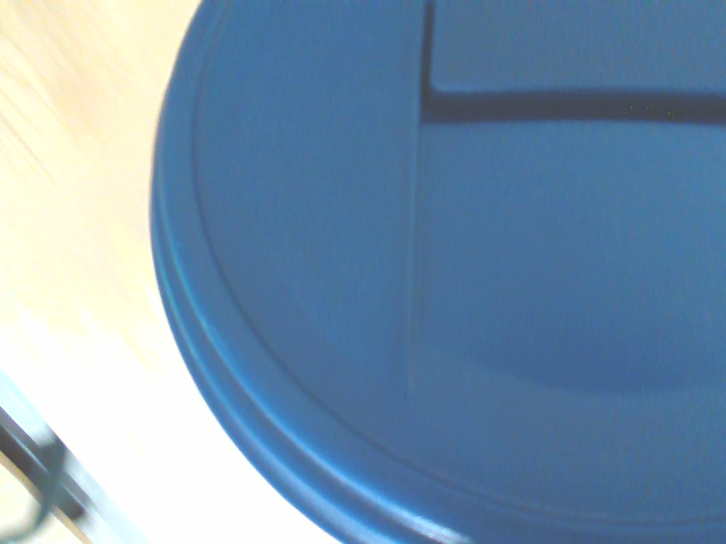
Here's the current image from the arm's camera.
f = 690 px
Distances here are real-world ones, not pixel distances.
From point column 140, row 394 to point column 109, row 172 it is 15.9 cm.
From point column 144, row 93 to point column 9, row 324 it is 16.2 cm.
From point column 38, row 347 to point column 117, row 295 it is 5.8 cm.
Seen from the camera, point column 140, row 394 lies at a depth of 44.4 cm.
